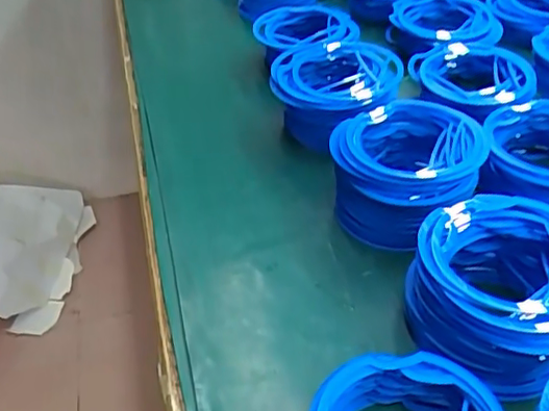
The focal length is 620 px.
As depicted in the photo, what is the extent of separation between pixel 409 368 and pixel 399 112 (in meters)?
0.22

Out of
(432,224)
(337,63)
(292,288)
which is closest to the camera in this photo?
(432,224)

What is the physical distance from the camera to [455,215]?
396 millimetres

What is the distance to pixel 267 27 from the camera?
0.67 metres

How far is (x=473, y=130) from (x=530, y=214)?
99mm

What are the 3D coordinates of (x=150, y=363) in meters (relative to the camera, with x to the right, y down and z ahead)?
(-0.250, 0.319, 1.239)

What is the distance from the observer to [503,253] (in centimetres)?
40.9

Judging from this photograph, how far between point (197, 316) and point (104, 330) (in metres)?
1.05

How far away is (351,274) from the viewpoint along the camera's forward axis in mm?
445

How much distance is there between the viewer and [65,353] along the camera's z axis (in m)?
1.34

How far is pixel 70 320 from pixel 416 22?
1.05 meters

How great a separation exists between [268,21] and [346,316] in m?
0.37

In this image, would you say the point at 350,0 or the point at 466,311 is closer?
the point at 466,311

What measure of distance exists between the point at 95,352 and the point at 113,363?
5.7cm

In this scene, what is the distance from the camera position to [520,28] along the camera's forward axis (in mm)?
661

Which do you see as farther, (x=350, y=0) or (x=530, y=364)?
(x=350, y=0)

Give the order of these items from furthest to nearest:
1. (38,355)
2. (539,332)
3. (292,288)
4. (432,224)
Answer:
(38,355) → (292,288) → (432,224) → (539,332)

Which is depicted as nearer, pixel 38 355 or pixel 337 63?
pixel 337 63

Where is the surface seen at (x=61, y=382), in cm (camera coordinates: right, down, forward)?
(-44.2, 36.9, 127.5)

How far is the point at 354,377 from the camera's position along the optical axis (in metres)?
0.34

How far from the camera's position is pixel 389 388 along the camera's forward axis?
34.9 centimetres

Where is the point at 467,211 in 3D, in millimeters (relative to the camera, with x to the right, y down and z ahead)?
(122, 4, 396)

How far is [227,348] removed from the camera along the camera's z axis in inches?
15.37
